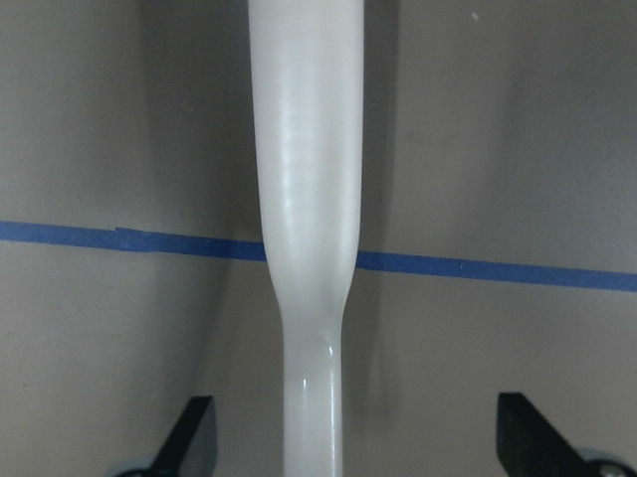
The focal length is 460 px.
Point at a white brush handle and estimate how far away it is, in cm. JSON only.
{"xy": [306, 42], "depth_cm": 14.9}
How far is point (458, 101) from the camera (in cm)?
21.2
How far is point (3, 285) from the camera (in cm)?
23.0
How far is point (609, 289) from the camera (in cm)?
24.1
